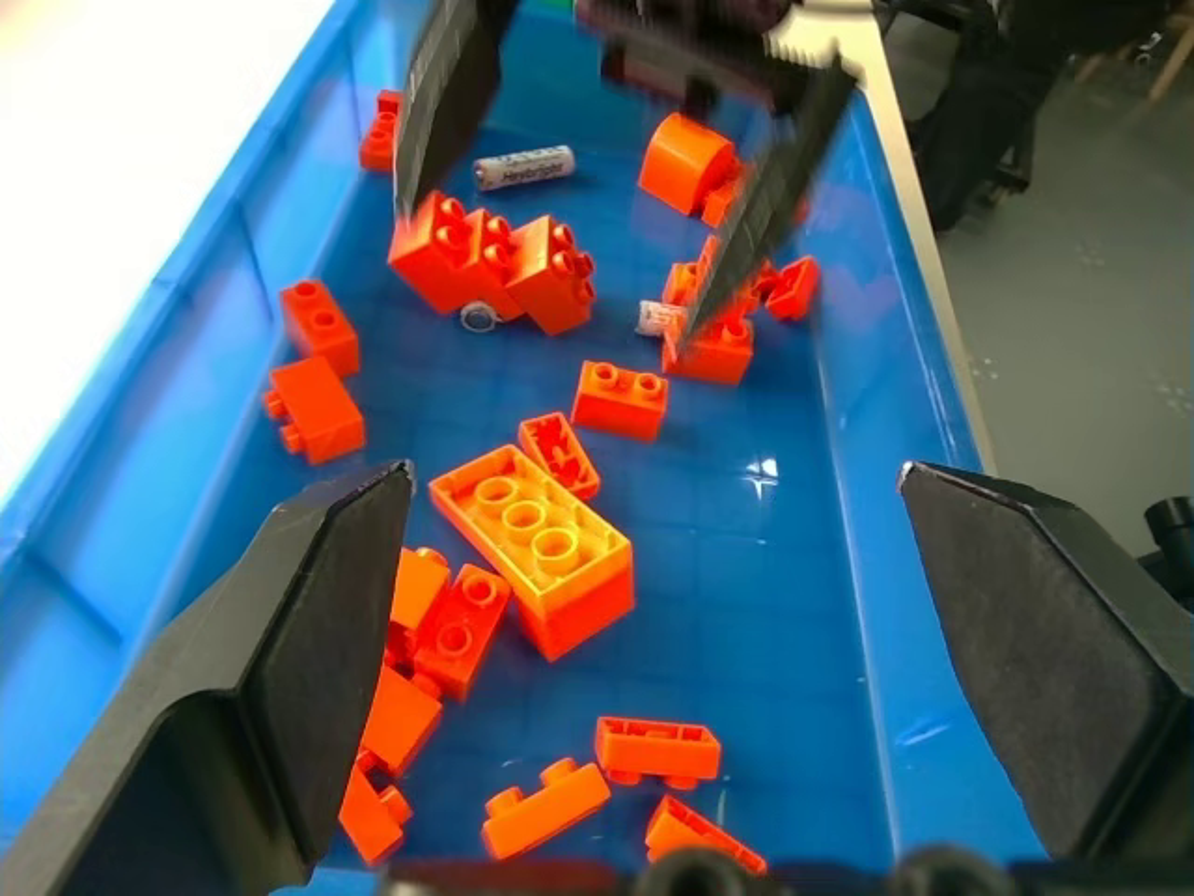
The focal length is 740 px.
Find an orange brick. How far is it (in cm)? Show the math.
Position in the image: (525, 822)
Edge pixels: (483, 839), (599, 775)
Span in the image = √((599 − 483)² + (839 − 775)²) = 132 px
Physical span ≈ 3.2 cm
Distance = focal length × physical span / span in the image = 740 × 3.2 / 132 = 17.9 cm
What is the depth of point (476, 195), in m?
0.335
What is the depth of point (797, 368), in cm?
30.0
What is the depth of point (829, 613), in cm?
23.9
